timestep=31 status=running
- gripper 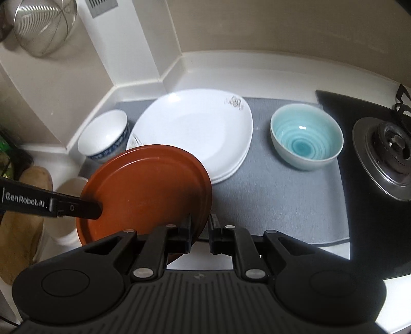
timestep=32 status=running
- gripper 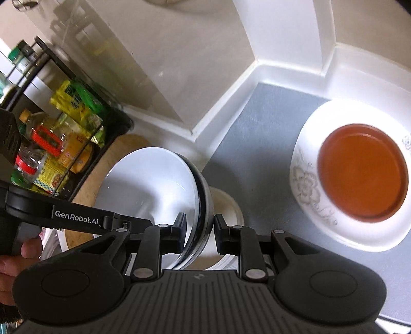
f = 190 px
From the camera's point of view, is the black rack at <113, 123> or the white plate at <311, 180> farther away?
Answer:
It's the black rack.
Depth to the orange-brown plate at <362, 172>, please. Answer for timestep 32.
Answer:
It's about 20.2 cm away.
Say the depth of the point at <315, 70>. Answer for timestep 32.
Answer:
The depth is 27.7 cm.
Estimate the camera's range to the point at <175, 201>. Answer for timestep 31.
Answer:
I'd say 17.8 cm.
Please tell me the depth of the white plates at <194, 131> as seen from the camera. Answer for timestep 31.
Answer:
Depth: 35.2 cm.
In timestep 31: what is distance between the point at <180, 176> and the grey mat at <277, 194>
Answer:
Around 15.3 cm.
